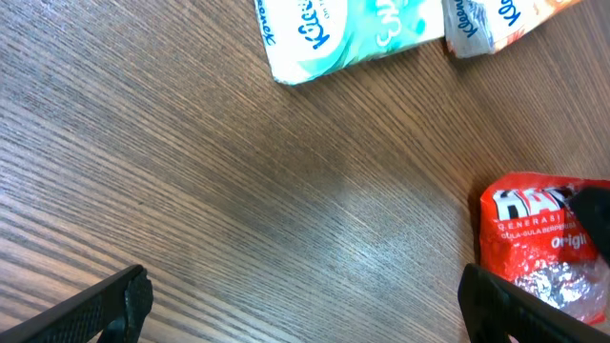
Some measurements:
In this image, the depth of the spot at (304, 64) is roughly 0.114 m.
Of the spot at (515, 140) and the spot at (337, 60), the one farther from the camera is the spot at (515, 140).
Along the camera's viewing axis, the spot at (489, 320) is 0.081 m out.
Relative to the camera, the spot at (31, 299) sits at a depth of 0.125 m.
The range from the camera to the spot at (320, 228) is 0.166 m.
The distance from the camera to the spot at (322, 260) is 0.171 m.
Straight-line distance, the spot at (320, 228) to the spot at (322, 260): 0.020 m.
